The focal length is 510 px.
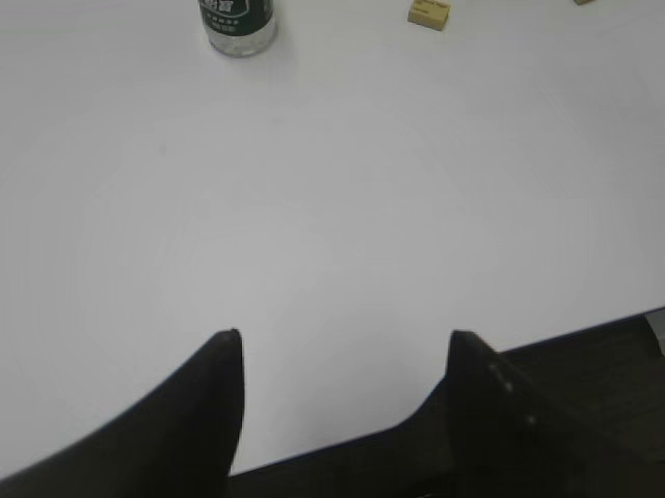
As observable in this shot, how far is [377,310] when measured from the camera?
1.093 feet

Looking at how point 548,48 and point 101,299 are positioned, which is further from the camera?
point 548,48

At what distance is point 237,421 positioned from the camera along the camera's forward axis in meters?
0.11

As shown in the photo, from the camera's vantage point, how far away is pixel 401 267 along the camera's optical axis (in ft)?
1.14

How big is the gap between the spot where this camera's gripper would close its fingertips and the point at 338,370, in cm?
20.3

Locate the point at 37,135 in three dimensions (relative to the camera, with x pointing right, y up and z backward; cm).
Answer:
(-22.1, 7.1, -38.7)

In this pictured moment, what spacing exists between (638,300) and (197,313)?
0.29 metres

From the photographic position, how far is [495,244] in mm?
356

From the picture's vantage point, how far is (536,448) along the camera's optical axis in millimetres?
72

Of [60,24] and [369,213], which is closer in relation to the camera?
[369,213]

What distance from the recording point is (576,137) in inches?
15.67

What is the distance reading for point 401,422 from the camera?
0.30 meters

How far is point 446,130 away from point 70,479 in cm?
37.2

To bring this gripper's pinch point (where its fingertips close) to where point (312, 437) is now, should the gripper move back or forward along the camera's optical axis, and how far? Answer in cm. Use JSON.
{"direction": "forward", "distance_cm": 17.9}

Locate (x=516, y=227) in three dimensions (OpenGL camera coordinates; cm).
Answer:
(13.0, 0.1, -36.2)

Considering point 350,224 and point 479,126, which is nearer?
point 350,224

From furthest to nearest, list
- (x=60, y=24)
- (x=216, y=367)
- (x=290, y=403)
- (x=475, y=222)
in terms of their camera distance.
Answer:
1. (x=60, y=24)
2. (x=475, y=222)
3. (x=290, y=403)
4. (x=216, y=367)

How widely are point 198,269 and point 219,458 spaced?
253 millimetres

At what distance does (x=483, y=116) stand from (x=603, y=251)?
0.13 metres

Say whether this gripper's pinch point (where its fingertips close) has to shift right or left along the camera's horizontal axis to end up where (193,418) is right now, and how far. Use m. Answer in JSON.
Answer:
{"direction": "left", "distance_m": 0.026}

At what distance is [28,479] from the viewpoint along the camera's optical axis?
6.4cm

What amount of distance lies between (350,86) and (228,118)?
4.01 inches

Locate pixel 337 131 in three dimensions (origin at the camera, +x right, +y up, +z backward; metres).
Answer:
(0.004, 0.077, -0.396)

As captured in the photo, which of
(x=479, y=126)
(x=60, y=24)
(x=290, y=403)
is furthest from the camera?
(x=60, y=24)

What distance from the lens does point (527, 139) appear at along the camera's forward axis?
396 millimetres

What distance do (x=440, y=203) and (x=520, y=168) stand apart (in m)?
0.07

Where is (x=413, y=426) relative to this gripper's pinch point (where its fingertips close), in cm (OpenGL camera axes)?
(4.6, -8.4, -19.1)
